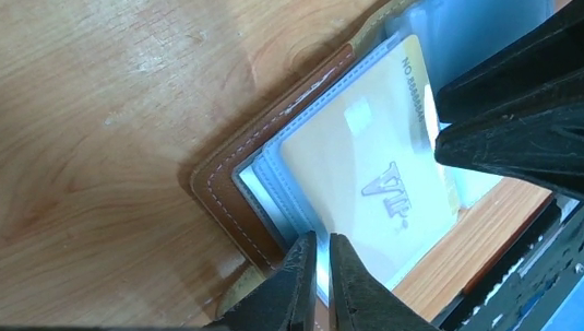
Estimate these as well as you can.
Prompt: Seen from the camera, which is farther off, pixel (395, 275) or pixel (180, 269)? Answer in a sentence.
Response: Between pixel (395, 275) and pixel (180, 269), the one lying at greater depth is pixel (395, 275).

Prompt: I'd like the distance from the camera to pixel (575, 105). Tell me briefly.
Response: The image puts pixel (575, 105) at a depth of 12 cm.

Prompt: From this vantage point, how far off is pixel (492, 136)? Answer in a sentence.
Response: From where the picture was taken, pixel (492, 136) is about 14 cm away.

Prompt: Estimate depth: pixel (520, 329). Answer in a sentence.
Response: From where the picture was taken, pixel (520, 329) is about 33 cm away.

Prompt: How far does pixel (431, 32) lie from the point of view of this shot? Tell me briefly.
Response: Measured from the camera, pixel (431, 32) is 15 cm away.

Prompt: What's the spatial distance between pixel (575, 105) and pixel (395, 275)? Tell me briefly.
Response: As the crow flies, pixel (575, 105) to pixel (395, 275) is 9 cm.

